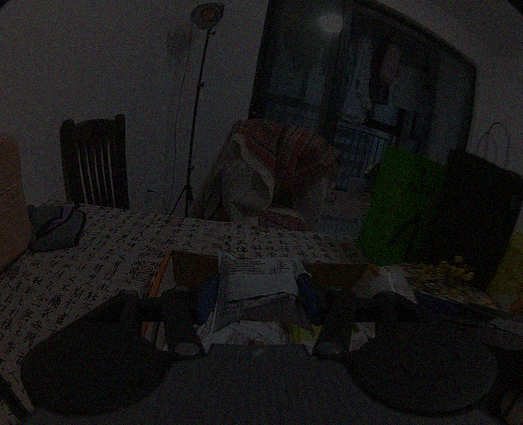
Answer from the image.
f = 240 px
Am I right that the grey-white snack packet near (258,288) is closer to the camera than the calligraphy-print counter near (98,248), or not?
Yes
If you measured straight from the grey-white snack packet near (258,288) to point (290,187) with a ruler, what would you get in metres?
0.979 m
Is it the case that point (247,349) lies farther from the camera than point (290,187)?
No
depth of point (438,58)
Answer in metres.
1.552 m
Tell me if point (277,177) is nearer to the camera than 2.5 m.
Yes
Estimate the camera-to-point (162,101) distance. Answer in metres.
1.399 m
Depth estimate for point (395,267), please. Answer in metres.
0.520 m
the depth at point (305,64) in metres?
1.689 m
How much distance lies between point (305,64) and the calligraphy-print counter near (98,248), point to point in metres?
1.968 m
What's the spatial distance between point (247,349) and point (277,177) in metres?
1.009 m
